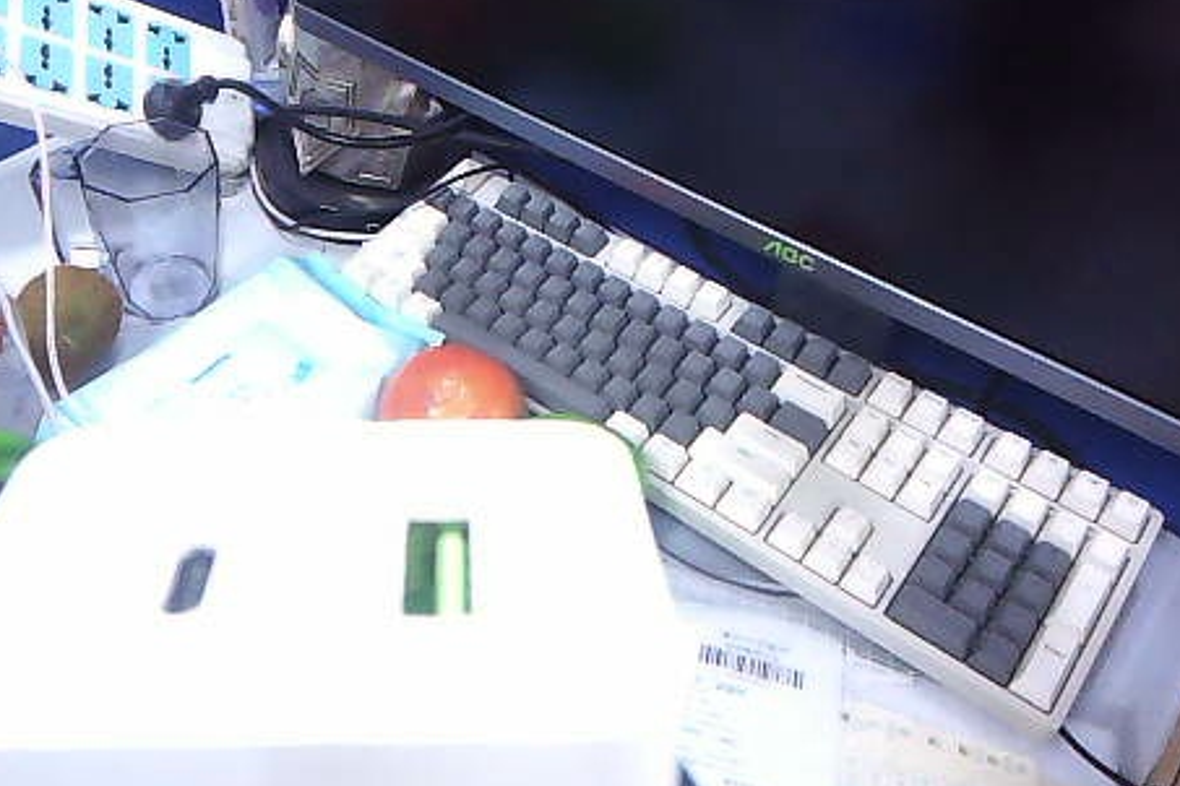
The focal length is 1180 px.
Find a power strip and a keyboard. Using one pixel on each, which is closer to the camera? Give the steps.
Power strip: pixel (84, 45), depth ~ 74.3 cm
Keyboard: pixel (952, 540), depth ~ 57.4 cm
Comparison: 57.4 < 74.3
Answer: keyboard
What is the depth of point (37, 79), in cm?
70.8
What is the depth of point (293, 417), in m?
0.620
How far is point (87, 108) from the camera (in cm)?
72.7
